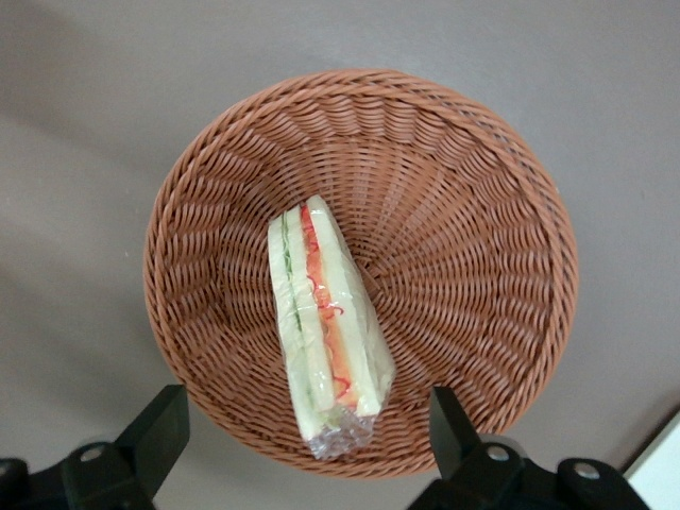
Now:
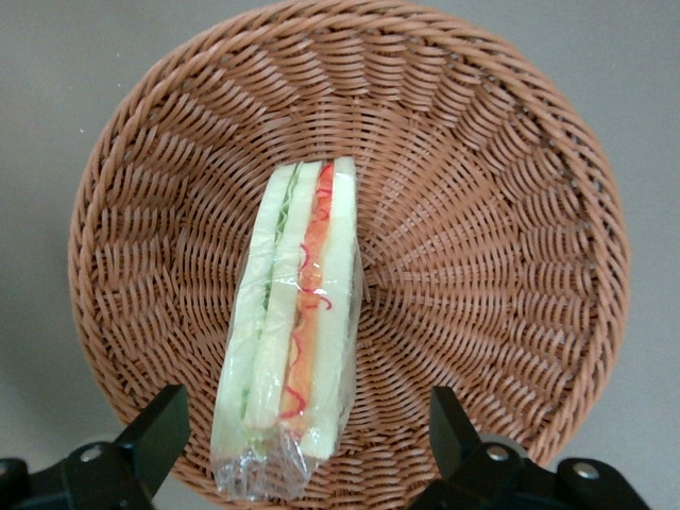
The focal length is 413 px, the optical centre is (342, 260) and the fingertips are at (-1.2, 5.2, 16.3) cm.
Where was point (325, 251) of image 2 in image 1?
[324, 273]
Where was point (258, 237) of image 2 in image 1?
[277, 282]
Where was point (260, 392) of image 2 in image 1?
[316, 387]
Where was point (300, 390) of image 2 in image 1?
[343, 376]
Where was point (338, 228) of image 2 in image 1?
[327, 253]
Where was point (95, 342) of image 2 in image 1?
[183, 372]
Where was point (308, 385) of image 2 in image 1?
[346, 370]
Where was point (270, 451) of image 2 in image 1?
[338, 422]
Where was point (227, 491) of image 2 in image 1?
[322, 457]
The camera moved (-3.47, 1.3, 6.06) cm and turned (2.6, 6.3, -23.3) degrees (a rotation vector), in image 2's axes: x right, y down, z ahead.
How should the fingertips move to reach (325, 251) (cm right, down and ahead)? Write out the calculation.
Match in image 1: (324, 273)
Lens distortion: small
With the camera's turn undone = (324, 273) rotated by (-2.6, -6.3, 23.3) degrees = (272, 274)
Disparity in x = 272 - 325 = -53 px
Pixels from centre = 272 - 342 = -70 px
Depth = (focal length · move right - pixels from centre · move ahead) / disparity = (413 · (-3.47) - (-70) · 6.06) / (-53) = (-1433.11 - (-424.2)) / (-53) = -1008.91 / (-53) = 19.0 cm
Right of the camera = (x - centre x) · depth / focal length = (325 - 342) · 19.0 / 413 = -0.8 cm
Down from the camera = (y - centre y) · depth / focal length = (251 - 260) · 19.0 / 413 = -0.4 cm
From the fingertips = (right, down, depth) - fingertips = (-0.8, -0.4, 19.0) - (-1.2, 5.2, 16.3) = (0.4, -5.6, 2.7) cm
Between the fingers? no
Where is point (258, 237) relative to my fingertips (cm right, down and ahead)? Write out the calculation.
Match in image 1: (277, 282)
Lens distortion: small
With the camera's turn undone = (277, 282) rotated by (-2.6, -6.3, 23.3) degrees = (223, 264)
Disparity in x = 223 - 258 = -35 px
Pixels from centre = 223 - 342 = -119 px
Depth = (focal length · move right - pixels from centre · move ahead) / disparity = (413 · (-3.47) - (-119) · 6.06) / (-35) = (-1433.11 - (-721.14)) / (-35) = -711.97 / (-35) = 20.3 cm
Right of the camera = (x - centre x) · depth / focal length = (258 - 342) · 20.3 / 413 = -4.1 cm
Down from the camera = (y - centre y) · depth / focal length = (237 - 260) · 20.3 / 413 = -1.1 cm
From the fingertips = (right, down, depth) - fingertips = (-4.1, -1.1, 20.3) - (-1.2, 5.2, 16.3) = (-2.9, -6.3, 4.0) cm
Between the fingers? no
